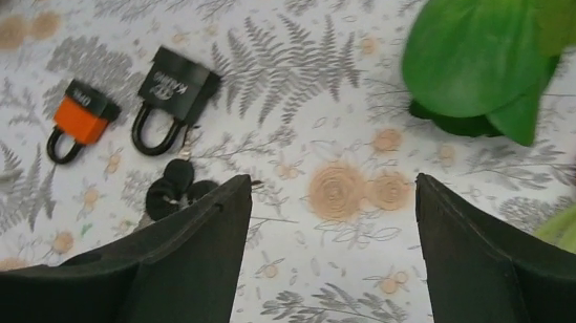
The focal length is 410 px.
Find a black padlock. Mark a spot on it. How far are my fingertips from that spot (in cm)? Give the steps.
Where the fingertips would meet: at (332, 184), depth ≈ 14.9 cm
Black padlock: at (178, 87), depth ≈ 33.0 cm
Ahead = object depth − fingertip depth = 33.0 − 14.9 = 18.1 cm
Right of the fingertips ≈ -12.5 cm
Down from the fingertips ≈ -5.4 cm
Total distance = √(ahead² + right² + down²) = √(18.1² + (-12.5)² + (-5.4)²) = 22.6 cm
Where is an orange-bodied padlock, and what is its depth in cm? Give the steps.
Location: (85, 113)
Edge pixels: (57, 112), (97, 141)
Size in the image = √((97 − 57)² + (141 − 112)²) = 49 px
True size ≈ 4.2 cm
Distance from the camera = focal length × true size ÷ size in the image = 410 × 4.2 ÷ 49 = 35.1 cm
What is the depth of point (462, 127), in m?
0.305
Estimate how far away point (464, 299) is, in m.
0.092
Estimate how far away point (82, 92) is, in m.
0.347
